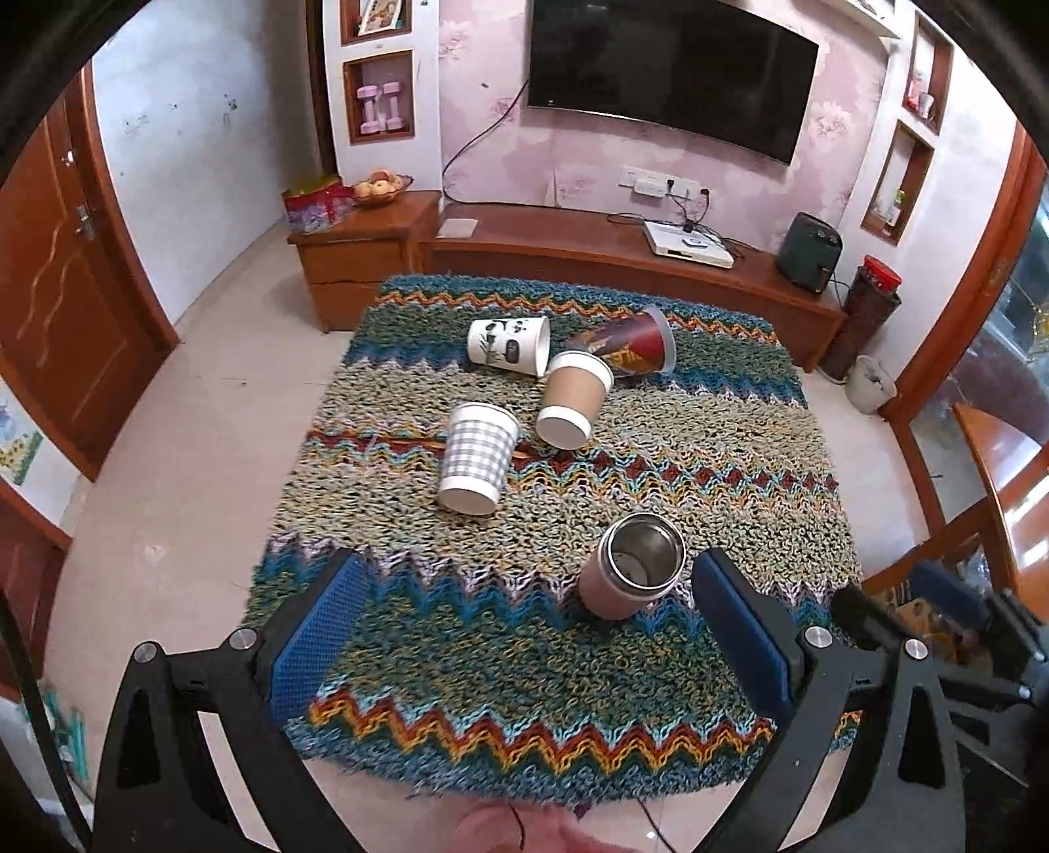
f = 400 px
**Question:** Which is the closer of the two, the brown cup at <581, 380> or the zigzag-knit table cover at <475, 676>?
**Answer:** zigzag-knit table cover

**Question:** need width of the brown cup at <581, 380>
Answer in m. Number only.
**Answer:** 0.057

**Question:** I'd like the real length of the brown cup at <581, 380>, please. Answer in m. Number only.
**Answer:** 0.101

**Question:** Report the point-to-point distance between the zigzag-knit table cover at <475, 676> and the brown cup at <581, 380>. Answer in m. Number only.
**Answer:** 0.288

